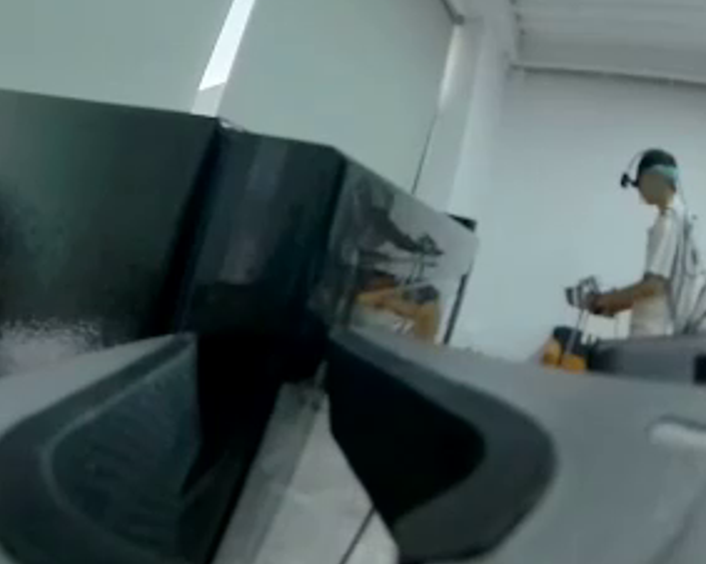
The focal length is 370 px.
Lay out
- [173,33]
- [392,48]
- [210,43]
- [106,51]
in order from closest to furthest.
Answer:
1. [106,51]
2. [173,33]
3. [210,43]
4. [392,48]

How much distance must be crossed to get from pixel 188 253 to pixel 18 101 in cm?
23.3

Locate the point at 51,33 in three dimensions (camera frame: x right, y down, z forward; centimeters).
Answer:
(-60.8, -47.9, 48.5)

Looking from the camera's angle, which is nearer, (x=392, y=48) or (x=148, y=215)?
(x=148, y=215)

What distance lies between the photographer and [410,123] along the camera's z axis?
1.933 metres

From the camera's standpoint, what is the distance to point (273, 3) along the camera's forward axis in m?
0.920

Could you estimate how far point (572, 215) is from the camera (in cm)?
276.6

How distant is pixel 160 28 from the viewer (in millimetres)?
688

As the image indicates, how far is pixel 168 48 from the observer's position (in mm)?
731

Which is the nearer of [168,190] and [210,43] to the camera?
[168,190]

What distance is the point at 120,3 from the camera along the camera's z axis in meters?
0.575

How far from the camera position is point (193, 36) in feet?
2.534

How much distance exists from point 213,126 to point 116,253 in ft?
0.201

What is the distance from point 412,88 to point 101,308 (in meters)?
2.027

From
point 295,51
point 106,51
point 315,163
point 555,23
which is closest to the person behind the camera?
point 315,163

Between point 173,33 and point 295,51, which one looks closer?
point 173,33

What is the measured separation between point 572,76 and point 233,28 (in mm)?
2884

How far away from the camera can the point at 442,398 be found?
9.4 cm

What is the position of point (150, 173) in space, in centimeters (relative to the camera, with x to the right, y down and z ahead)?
(-6.8, -3.4, 11.1)

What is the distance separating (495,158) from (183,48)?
265.5 centimetres

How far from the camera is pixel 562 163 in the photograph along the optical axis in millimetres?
2750

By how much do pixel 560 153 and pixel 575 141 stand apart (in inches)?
5.93

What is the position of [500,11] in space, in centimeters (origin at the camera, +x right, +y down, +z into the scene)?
(108.2, -165.5, 207.3)
